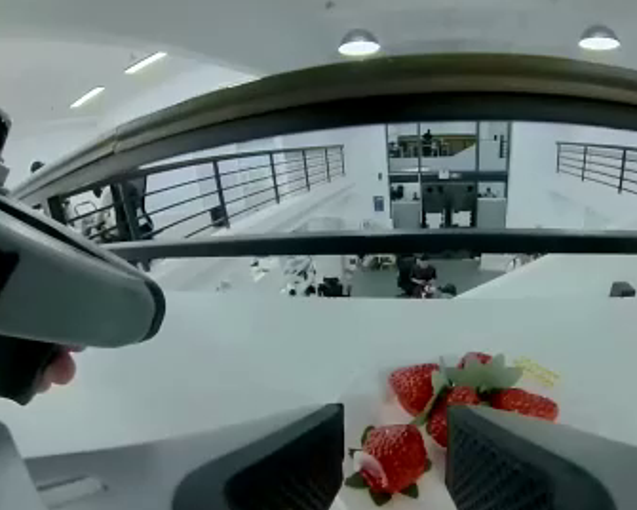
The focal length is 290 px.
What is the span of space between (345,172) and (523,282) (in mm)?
6564

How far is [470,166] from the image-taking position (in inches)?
261.40

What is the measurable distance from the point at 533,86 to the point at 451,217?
801.9 centimetres

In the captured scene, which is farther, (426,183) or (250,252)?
(426,183)

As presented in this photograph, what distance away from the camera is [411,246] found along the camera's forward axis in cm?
38.9

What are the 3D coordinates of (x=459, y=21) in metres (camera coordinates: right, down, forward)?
(2.188, -4.197, 3.840)

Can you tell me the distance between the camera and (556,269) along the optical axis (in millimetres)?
1556

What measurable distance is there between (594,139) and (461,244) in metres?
7.040

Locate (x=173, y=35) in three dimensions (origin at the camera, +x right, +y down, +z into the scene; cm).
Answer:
(-163.1, -223.6, 259.1)

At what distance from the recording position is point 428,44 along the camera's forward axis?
192.14 inches

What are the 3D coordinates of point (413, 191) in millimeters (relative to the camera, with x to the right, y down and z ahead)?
(2551, -1791, 7477)

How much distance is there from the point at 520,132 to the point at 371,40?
201.72 inches

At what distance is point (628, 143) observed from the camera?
2.986 m

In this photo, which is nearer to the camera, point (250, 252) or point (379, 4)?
point (250, 252)

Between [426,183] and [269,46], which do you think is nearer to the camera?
[269,46]

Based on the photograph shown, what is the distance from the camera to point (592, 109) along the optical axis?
21.8 cm

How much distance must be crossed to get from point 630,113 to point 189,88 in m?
6.779

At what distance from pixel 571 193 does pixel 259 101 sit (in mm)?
7516

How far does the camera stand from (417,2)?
3.475 m

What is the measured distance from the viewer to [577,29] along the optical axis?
9.738 feet

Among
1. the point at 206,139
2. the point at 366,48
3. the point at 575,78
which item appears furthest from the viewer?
the point at 366,48

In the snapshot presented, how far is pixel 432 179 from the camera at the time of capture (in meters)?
7.141

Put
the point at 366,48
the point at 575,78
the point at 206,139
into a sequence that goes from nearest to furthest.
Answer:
the point at 575,78
the point at 206,139
the point at 366,48
